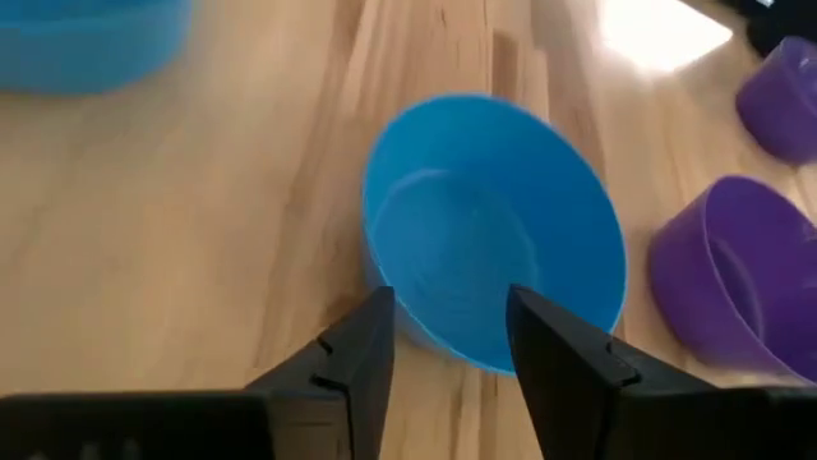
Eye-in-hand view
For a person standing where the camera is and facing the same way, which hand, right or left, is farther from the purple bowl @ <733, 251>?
Left

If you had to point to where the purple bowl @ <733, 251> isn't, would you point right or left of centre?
Left

